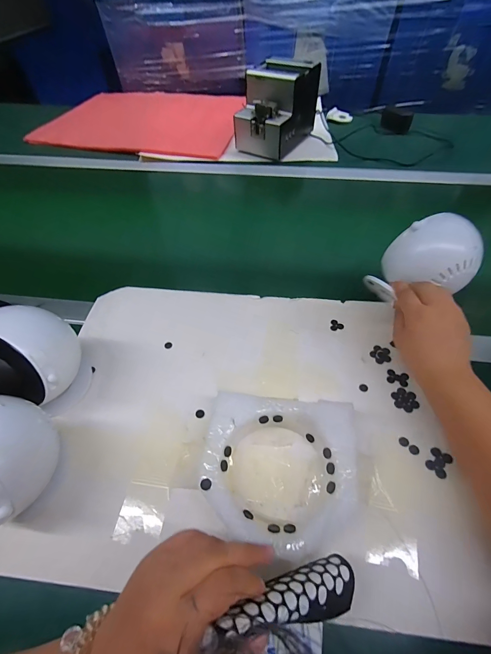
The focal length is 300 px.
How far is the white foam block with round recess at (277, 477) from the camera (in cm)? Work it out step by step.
Edges: (281, 398), (282, 559)
Actual size ≈ 15.9 cm
Size in pixels = sqrt((282 - 281)^2 + (559 - 398)^2) = 161 px
Depth = focal length * actual size / size in pixels = 300 * 15.9 / 161 = 29.6 cm
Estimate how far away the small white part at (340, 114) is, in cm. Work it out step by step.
Edges: (327, 112), (352, 120)
Actual size ≈ 7.4 cm
Size in pixels = sqrt((352 - 327)^2 + (120 - 112)^2) = 26 px
Depth = focal length * actual size / size in pixels = 300 * 7.4 / 26 = 85.4 cm
